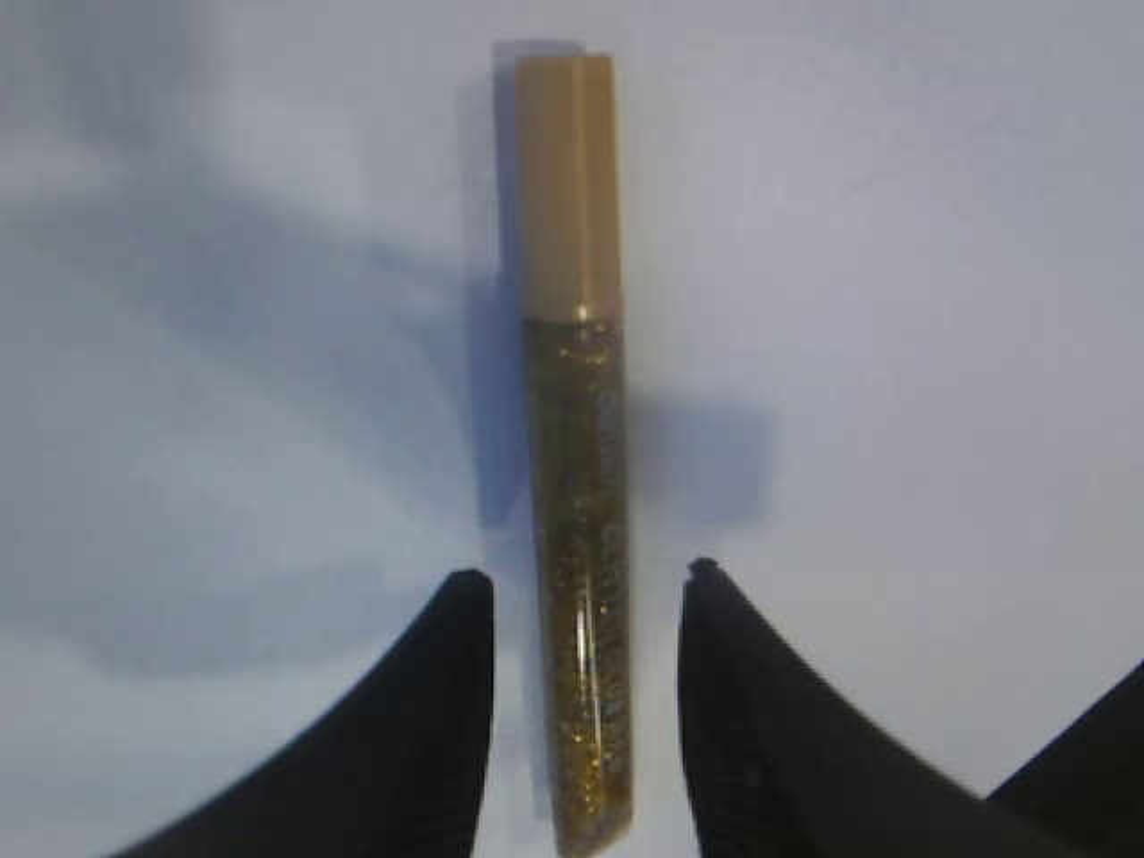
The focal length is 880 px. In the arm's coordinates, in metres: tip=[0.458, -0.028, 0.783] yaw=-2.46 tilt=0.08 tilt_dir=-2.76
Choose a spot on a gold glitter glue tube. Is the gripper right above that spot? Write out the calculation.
Gold glitter glue tube: pixel (572, 412)
Where the gripper would land: (583, 583)
Gap right in the image: about -0.001 m
Gap up in the image: about 0.028 m
Image right, in the arm's axes = (cos(yaw), sin(yaw)) = (cos(-2.46), sin(-2.46)) = (-0.777, -0.630)
Image up, in the arm's axes = (-sin(yaw), cos(yaw)) = (0.630, -0.777)
Move = gap right * image right + gap up * image up = -0.001 * (-0.777, -0.630) + 0.028 * (0.630, -0.777) = (0.018, -0.021) m
Target = tip + move = (0.458, -0.028) + (0.018, -0.021) = (0.476, -0.049) m
Distance to move = sqrt(0.018^2 + (-0.021)^2) = 0.028 m
Lined up (within 0.02 m)? 0.028 >= 0.02, so no
